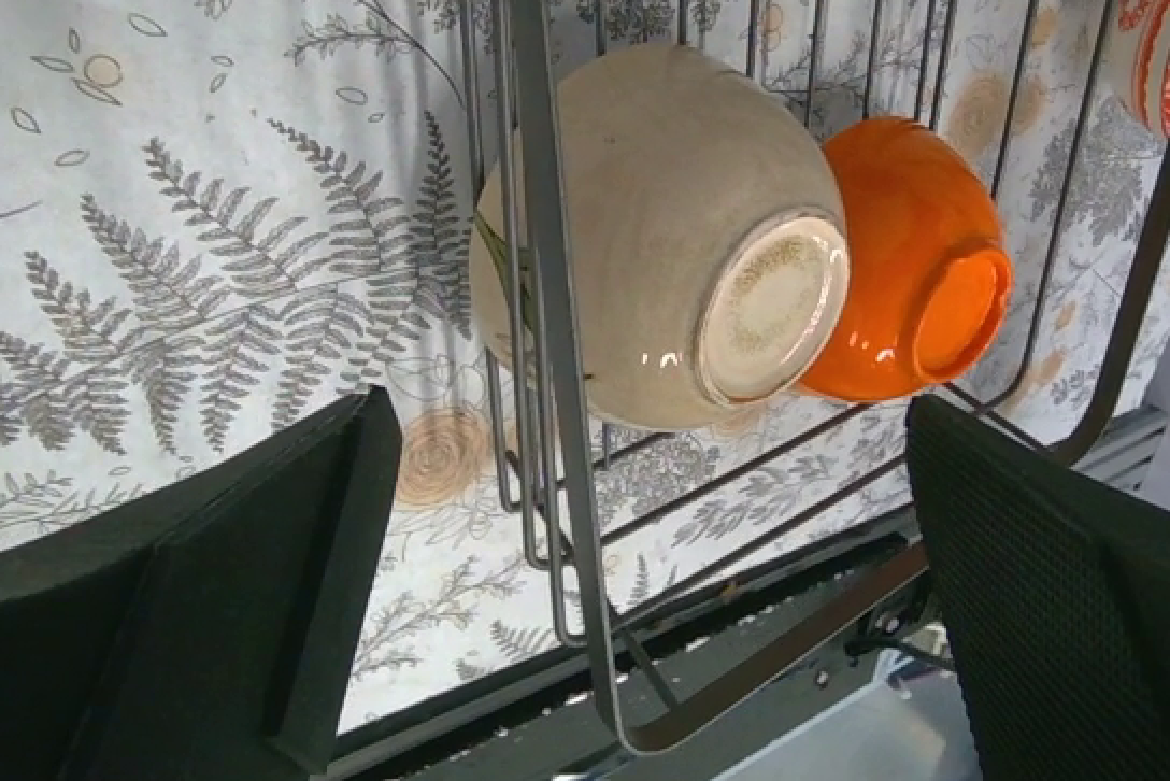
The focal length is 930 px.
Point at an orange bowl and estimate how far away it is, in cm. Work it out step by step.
Position in the image: (906, 287)
Edges: (898, 397), (927, 130)
Apparent size = sqrt((927 - 898)**2 + (397 - 130)**2) = 269 px
True size ~ 9.9 cm
Distance from the camera = focal length * true size / apparent size = 930 * 9.9 / 269 = 34.2 cm
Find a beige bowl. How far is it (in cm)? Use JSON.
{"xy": [654, 244], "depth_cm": 22.7}
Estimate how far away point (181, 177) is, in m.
0.23
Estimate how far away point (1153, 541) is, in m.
0.08
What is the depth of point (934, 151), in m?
0.34
